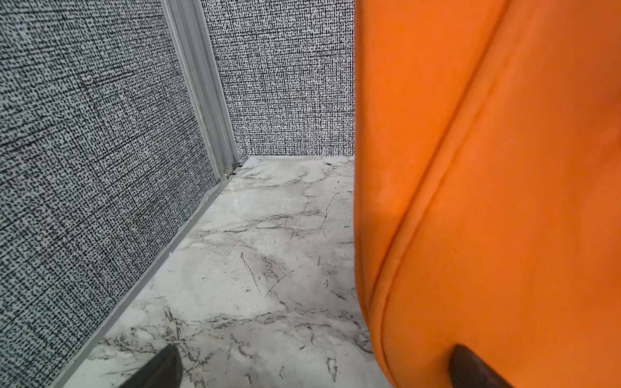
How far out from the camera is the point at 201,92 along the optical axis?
1.515 feet

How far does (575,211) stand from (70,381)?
1.077ft

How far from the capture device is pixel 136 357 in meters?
0.215

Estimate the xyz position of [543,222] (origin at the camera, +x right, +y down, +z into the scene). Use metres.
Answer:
(0.081, 0.009, 0.095)

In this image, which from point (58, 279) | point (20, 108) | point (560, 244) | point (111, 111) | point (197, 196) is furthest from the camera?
point (197, 196)

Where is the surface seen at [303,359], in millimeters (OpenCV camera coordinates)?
(-5, 118, 202)

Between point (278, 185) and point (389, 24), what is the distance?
1.146 feet

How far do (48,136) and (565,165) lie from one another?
378 mm

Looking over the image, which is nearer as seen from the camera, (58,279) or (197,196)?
(58,279)

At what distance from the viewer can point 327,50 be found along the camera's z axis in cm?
43.4

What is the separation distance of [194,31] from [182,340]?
0.404 m

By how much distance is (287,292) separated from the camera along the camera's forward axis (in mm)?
252

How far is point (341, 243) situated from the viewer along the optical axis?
0.299m

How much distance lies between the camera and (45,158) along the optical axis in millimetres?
257

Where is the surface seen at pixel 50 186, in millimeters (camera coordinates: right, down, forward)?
(-250, -7, 261)

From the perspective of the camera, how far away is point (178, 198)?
43.4 cm

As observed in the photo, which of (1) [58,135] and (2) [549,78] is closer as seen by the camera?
(2) [549,78]

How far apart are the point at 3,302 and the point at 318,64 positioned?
17.65 inches

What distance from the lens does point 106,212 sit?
31.5 cm

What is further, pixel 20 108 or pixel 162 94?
pixel 162 94

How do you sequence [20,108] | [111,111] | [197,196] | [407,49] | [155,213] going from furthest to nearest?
[197,196], [155,213], [111,111], [20,108], [407,49]

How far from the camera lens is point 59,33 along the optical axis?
0.271 metres

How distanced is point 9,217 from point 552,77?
36.4 cm
